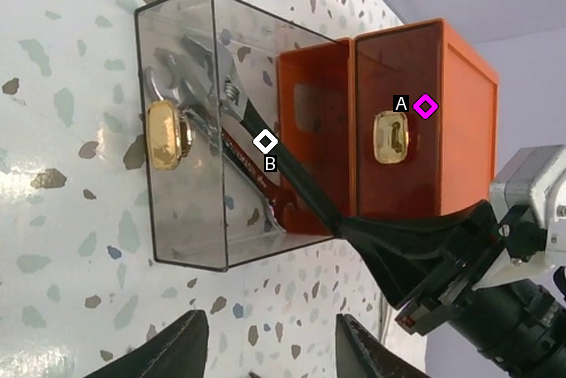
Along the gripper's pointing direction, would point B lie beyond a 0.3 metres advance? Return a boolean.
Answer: False
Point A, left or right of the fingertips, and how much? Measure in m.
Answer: Right by 0.106 metres.
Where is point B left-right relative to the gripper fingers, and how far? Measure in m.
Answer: Left by 0.012 metres.
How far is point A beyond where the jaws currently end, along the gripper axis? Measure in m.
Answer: 0.215 metres.
